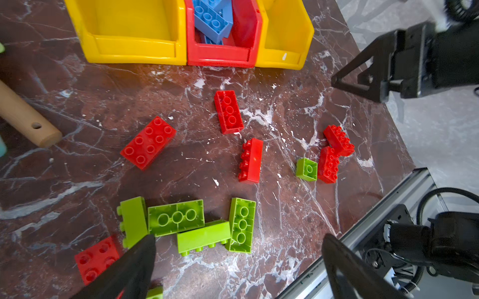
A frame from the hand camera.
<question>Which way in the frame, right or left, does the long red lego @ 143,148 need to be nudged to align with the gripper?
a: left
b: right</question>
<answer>b: right</answer>
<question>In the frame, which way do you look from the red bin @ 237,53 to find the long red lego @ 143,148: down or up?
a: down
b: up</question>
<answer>a: down</answer>
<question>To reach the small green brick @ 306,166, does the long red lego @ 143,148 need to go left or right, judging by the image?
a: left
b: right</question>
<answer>b: right</answer>
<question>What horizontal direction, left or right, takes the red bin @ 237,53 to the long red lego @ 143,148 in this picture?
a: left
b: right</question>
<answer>a: left</answer>
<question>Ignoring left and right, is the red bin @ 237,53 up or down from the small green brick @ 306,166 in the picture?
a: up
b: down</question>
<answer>a: up</answer>
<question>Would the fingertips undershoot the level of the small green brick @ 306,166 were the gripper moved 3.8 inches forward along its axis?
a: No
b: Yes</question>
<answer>b: Yes</answer>
